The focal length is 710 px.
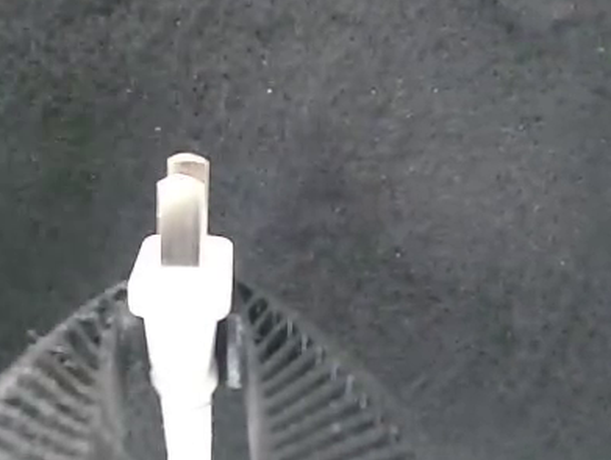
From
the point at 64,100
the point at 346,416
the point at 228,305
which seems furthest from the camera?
the point at 64,100

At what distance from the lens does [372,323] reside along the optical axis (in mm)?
160

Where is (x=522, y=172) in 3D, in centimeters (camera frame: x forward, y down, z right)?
(16.2, -1.3, 4.7)

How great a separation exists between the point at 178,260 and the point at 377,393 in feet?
0.116

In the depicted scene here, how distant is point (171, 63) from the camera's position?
151 mm

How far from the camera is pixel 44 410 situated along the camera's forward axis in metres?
0.092

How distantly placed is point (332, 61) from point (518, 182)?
0.160 feet

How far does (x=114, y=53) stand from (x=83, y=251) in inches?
1.71

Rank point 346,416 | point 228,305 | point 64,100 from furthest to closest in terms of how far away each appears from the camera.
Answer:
point 64,100
point 228,305
point 346,416

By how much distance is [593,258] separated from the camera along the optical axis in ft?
0.542

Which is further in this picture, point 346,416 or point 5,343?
point 5,343

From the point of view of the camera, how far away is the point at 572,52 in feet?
0.531

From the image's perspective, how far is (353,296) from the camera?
159mm

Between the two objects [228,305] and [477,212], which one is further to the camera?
[477,212]

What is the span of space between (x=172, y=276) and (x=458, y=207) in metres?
0.076

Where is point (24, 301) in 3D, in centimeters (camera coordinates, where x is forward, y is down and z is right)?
(15.0, 1.6, -6.1)

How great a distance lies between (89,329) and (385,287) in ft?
0.238

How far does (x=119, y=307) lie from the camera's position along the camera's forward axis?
0.374 feet

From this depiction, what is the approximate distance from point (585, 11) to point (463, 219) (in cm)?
5.3

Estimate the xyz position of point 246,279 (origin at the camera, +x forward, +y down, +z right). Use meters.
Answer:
(0.156, 0.011, -0.013)

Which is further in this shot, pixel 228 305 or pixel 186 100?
pixel 186 100

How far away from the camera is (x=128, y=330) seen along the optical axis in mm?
111

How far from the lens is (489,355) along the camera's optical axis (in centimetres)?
16.4
